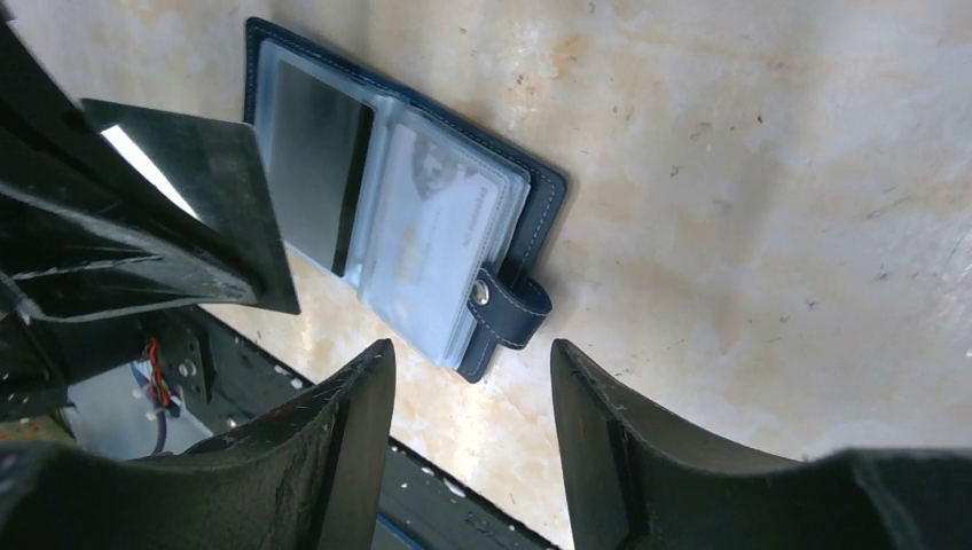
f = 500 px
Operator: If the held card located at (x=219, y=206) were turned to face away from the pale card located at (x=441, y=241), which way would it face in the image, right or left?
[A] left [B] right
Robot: A
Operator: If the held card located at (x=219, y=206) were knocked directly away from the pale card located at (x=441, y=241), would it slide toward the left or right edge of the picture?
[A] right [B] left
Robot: B
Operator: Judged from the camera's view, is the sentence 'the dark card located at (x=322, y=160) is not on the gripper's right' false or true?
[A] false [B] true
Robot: B
